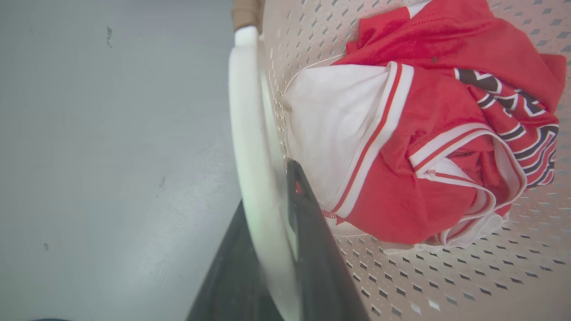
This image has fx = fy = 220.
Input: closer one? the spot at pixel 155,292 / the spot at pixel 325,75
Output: the spot at pixel 325,75
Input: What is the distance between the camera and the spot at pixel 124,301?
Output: approx. 0.399 m
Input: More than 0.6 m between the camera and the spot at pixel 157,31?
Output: no
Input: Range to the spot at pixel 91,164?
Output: approx. 0.391 m
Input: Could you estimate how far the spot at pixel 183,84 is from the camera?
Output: approx. 0.405 m
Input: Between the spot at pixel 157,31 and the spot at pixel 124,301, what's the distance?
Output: approx. 0.509 m
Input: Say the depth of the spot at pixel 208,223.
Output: approx. 0.408 m
